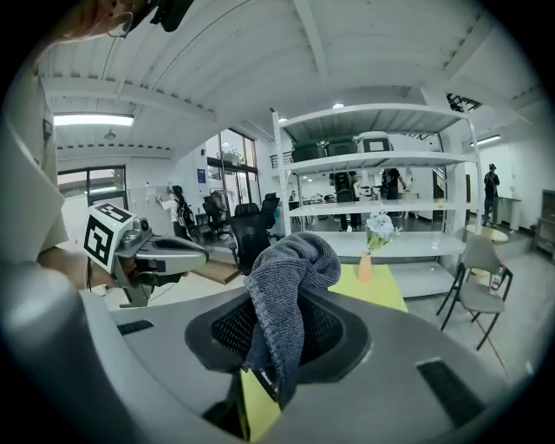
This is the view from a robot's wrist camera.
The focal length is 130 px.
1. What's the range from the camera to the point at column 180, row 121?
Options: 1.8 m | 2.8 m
1.8 m
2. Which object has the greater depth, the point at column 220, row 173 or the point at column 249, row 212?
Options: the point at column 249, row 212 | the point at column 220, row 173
the point at column 220, row 173
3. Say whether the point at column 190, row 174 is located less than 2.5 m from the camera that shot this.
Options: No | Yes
No
